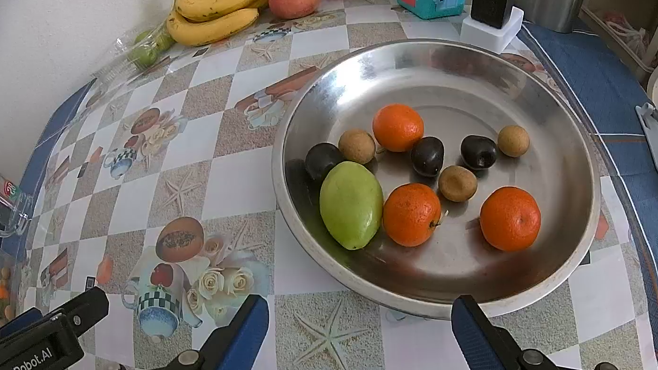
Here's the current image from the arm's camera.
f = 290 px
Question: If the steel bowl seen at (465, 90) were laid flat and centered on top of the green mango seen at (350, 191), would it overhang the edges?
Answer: Yes.

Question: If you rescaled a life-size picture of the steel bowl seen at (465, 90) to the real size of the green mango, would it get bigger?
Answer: No.

